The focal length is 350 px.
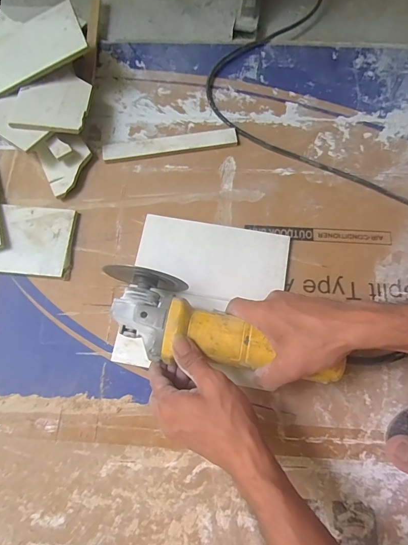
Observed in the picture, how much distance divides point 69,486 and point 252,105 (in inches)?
22.65

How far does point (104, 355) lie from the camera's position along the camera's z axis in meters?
0.443

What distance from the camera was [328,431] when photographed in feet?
1.369

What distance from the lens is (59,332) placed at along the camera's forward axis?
45.2 centimetres

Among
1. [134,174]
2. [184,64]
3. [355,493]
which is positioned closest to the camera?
[355,493]

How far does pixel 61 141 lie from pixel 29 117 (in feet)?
0.161

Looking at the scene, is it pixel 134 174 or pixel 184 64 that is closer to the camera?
pixel 134 174

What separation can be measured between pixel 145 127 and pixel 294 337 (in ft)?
1.283

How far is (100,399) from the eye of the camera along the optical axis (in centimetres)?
42.6

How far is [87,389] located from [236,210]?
306mm

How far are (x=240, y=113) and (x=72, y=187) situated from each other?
27.8 centimetres

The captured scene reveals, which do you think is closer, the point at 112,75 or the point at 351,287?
the point at 351,287

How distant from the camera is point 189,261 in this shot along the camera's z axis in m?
0.474

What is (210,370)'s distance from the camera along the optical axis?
34.1 cm

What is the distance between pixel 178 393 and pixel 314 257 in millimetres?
263

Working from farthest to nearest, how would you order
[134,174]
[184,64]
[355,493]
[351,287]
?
[184,64] > [134,174] > [351,287] > [355,493]

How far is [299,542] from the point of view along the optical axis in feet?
0.821

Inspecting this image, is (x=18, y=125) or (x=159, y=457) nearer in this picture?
(x=159, y=457)

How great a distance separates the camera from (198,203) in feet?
1.656

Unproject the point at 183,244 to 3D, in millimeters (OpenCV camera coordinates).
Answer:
(-28, -39, 480)

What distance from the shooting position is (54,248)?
1.559 feet

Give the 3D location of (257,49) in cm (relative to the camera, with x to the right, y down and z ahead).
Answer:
(8.7, -36.1, 57.2)

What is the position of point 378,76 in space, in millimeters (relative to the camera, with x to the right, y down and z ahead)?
(276, -310, 560)
